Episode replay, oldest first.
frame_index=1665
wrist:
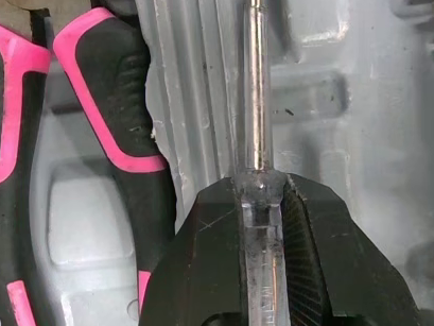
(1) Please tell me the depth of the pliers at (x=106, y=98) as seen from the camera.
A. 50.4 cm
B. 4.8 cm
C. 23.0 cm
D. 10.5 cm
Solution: D
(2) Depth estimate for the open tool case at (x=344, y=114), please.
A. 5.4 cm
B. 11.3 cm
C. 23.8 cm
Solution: B
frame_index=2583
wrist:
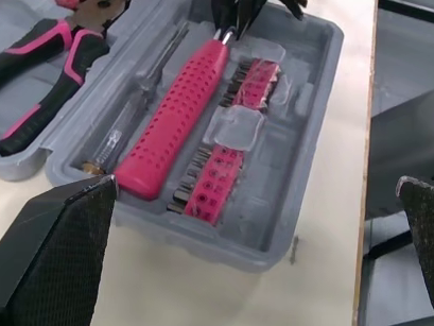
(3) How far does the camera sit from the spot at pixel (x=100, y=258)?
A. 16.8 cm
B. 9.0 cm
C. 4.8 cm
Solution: B
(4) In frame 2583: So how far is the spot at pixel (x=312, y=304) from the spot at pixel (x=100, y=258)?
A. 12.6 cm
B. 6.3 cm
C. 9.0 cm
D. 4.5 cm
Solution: A
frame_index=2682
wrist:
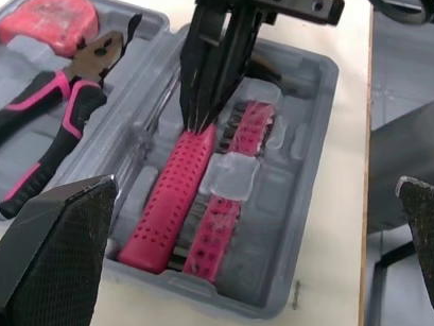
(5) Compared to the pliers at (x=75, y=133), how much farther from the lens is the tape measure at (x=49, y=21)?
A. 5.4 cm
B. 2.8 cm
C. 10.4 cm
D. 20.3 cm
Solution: A
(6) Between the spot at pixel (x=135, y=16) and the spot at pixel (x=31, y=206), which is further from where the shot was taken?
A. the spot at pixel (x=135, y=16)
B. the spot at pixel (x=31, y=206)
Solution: A
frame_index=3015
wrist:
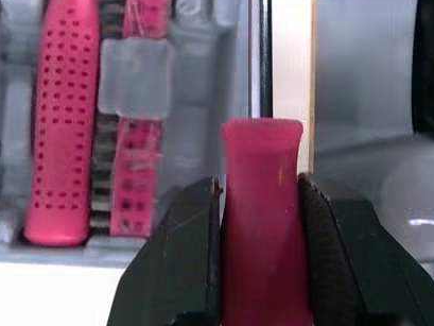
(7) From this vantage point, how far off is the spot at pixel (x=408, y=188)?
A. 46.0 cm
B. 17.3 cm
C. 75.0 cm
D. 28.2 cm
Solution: D
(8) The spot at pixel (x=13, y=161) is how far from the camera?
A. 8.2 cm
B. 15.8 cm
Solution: B
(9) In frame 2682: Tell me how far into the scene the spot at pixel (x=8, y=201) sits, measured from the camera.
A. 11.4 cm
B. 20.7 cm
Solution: B
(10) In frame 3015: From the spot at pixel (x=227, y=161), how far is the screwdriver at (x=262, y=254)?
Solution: 2.1 cm
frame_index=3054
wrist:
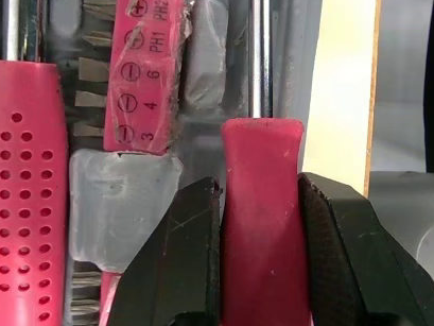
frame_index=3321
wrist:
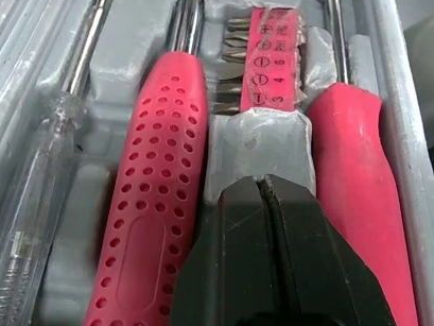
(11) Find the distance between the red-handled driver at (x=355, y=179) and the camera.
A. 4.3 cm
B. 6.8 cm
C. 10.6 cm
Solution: C
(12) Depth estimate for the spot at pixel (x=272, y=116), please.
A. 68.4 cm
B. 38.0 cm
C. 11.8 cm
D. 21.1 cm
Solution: C
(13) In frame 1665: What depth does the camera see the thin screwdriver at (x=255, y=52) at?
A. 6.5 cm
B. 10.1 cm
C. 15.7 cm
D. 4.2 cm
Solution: B
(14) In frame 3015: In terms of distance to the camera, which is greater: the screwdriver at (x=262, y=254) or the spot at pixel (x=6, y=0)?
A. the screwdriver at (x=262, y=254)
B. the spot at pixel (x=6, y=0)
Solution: B
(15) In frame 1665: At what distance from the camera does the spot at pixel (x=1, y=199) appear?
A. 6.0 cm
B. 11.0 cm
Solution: B
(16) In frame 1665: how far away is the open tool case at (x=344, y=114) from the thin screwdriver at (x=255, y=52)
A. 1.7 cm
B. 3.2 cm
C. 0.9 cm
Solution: B
